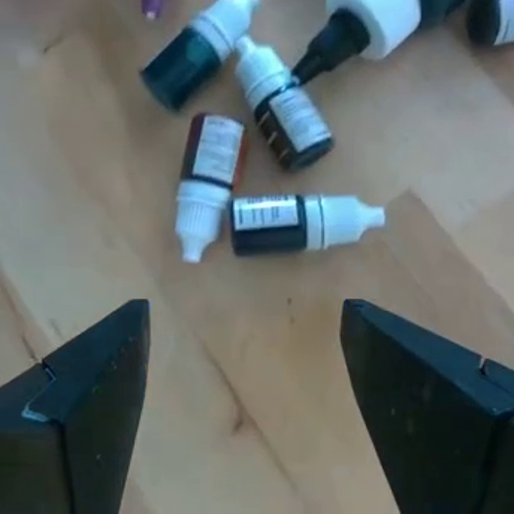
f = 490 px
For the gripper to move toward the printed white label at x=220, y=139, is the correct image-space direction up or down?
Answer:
up
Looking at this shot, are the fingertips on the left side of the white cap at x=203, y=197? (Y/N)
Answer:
N
